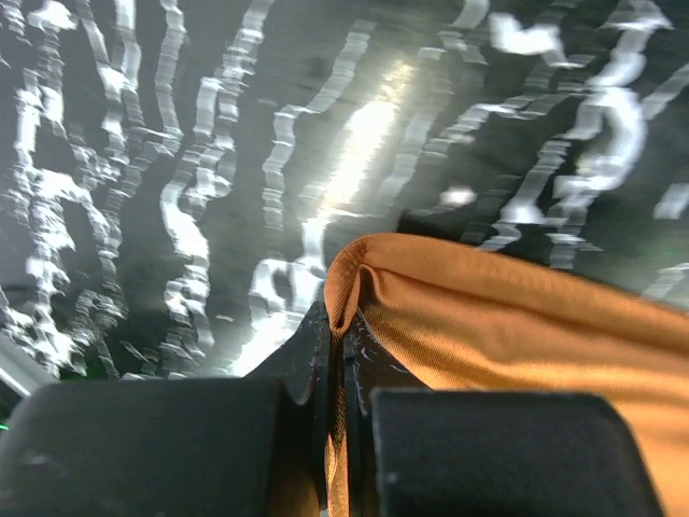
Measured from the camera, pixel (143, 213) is 0.196 meters away.
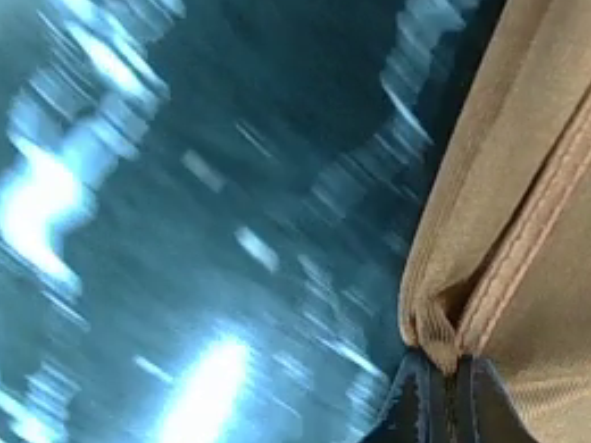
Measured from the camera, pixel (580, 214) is 0.128 meters away.
